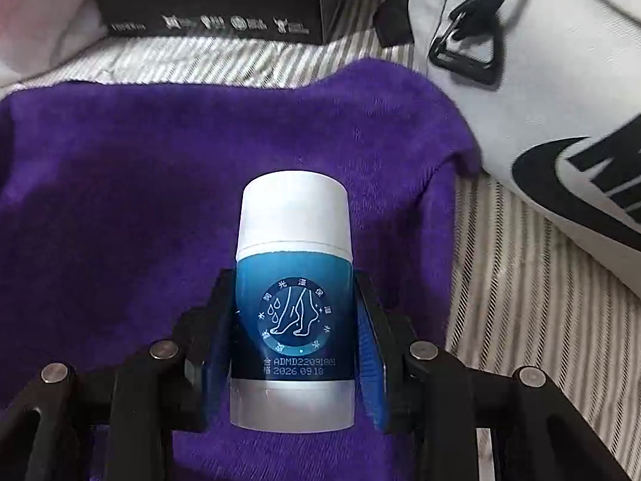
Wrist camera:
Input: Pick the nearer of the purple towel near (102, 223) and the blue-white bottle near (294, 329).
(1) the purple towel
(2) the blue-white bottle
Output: 2
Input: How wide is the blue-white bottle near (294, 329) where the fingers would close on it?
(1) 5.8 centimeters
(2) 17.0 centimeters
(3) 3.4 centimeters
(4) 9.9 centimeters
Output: 3
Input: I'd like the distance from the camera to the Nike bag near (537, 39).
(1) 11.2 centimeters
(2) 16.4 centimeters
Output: 1
